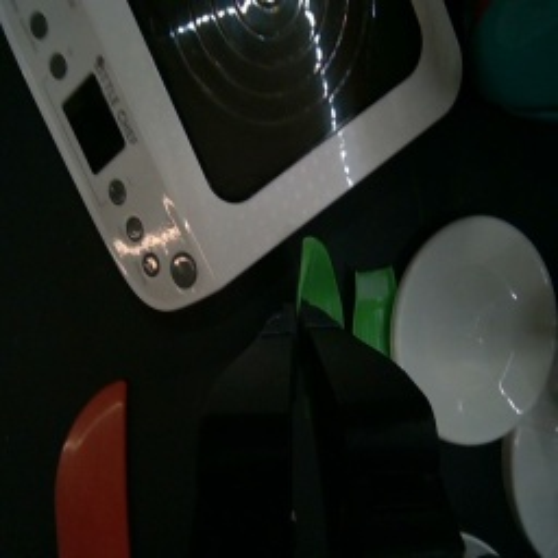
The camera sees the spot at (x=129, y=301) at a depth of 21.0 cm.
